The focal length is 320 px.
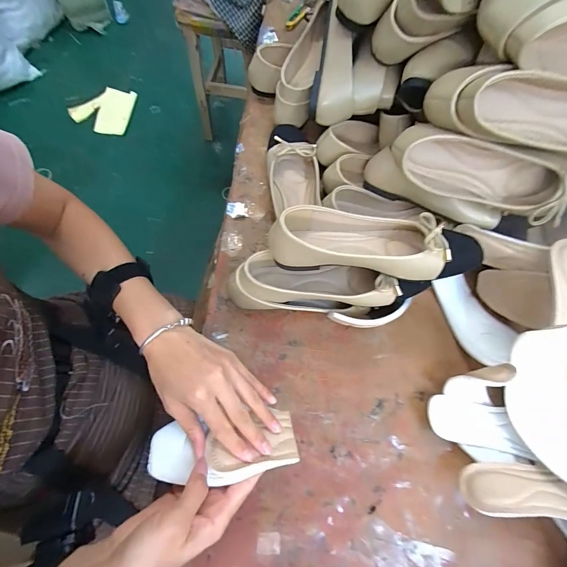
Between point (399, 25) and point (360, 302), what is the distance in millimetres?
335

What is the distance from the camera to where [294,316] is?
0.466 m

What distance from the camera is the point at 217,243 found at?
1.661 feet

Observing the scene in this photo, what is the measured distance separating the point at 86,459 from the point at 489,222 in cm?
59.4

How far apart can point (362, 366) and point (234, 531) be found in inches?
9.99

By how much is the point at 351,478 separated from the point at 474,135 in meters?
0.431

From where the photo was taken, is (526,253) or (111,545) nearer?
(111,545)

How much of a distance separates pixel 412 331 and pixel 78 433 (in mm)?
446

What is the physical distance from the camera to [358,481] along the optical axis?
395mm

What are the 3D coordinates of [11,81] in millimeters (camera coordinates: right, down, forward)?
(-1272, -945, 1483)

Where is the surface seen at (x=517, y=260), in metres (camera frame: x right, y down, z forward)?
(0.305, -0.030, 0.413)

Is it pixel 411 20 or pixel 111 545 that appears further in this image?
pixel 411 20

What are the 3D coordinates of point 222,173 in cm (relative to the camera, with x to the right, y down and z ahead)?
(-28.2, -51.3, 147.6)

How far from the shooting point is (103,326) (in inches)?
14.73

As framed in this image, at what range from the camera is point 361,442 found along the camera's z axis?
41.1cm

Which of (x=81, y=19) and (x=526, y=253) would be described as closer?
(x=526, y=253)

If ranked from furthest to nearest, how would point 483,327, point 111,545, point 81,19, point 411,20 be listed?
point 81,19
point 483,327
point 411,20
point 111,545

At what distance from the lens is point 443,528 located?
0.381m

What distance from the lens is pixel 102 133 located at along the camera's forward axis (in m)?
1.468

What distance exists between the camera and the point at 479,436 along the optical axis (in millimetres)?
404

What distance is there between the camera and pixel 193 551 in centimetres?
25.6

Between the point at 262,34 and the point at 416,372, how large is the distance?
73.5 centimetres

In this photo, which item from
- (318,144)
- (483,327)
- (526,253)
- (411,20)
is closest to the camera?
(411,20)
